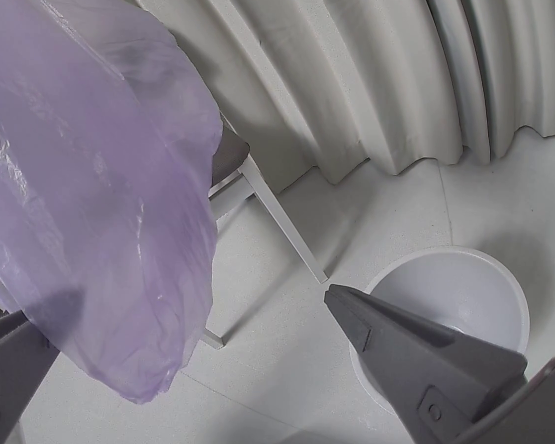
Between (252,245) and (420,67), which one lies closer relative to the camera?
(420,67)

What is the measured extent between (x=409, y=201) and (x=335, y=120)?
31.9cm

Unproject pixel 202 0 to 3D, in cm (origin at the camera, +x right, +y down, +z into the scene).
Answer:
(-18.4, -63.5, 54.2)

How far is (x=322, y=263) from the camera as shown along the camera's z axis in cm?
73.8

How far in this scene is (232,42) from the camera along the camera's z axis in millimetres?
642

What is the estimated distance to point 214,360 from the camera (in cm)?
66.9

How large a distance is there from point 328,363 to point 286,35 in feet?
2.568

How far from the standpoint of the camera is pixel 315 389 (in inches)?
20.72

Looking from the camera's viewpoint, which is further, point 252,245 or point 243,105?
point 252,245

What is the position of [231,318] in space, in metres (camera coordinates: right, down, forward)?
(-0.122, 0.285, 0.742)

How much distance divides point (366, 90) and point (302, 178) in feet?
1.538

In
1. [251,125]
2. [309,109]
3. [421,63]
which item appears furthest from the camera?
[251,125]

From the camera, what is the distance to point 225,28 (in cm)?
61.5

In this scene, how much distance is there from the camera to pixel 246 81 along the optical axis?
0.720 meters

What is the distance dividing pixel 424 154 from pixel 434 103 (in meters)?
0.187

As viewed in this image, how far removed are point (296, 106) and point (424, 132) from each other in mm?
377

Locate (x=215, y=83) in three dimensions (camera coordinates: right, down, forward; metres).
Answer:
(-0.174, -0.418, 0.688)

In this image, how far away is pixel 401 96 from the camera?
618 millimetres

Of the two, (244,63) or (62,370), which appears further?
(62,370)

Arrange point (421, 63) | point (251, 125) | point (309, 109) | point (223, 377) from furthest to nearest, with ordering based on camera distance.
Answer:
point (251, 125) > point (309, 109) > point (223, 377) > point (421, 63)

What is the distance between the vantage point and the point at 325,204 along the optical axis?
874 mm

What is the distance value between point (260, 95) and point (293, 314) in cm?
65.3

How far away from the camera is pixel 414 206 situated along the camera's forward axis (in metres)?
0.702
